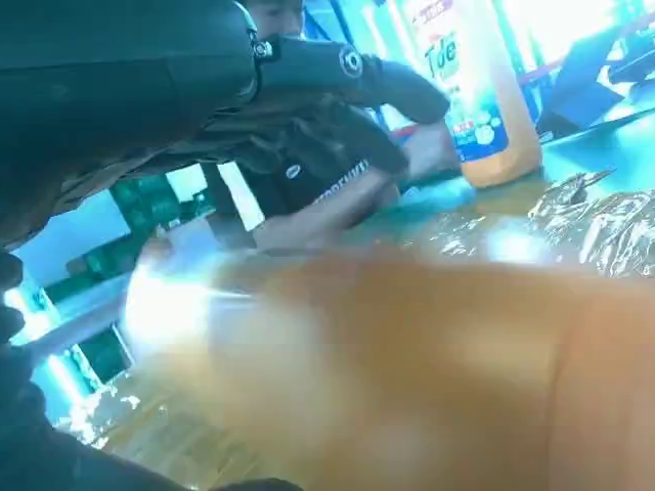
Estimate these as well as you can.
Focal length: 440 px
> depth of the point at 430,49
About 18.0 in
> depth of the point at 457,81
About 17.9 in
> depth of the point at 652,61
About 30.3 in
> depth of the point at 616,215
About 10.2 in
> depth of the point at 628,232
About 9.1 in
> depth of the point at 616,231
About 9.4 in
